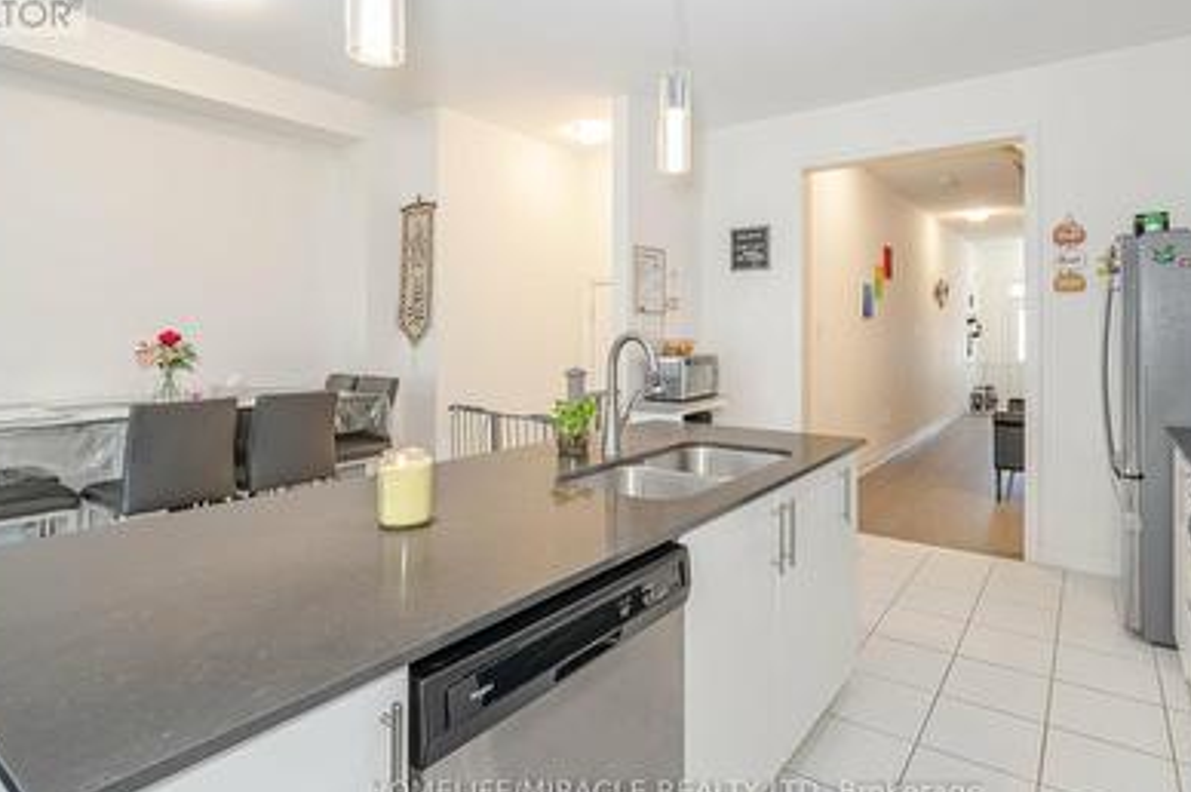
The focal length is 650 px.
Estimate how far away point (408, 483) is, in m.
1.271
